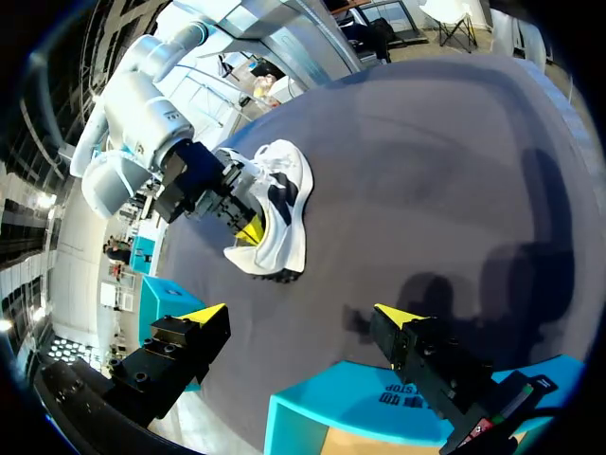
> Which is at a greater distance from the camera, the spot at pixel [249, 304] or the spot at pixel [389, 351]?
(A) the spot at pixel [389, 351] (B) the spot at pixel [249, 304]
B
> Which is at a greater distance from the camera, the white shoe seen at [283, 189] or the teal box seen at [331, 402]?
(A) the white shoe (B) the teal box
A
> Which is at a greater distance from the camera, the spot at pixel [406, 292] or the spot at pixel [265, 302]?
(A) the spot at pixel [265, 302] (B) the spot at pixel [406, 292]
A
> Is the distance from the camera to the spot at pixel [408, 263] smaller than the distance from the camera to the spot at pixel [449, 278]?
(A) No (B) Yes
A
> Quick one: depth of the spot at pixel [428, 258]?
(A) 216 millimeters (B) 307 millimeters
A
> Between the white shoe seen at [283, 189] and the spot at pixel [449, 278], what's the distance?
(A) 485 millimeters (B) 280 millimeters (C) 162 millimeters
B
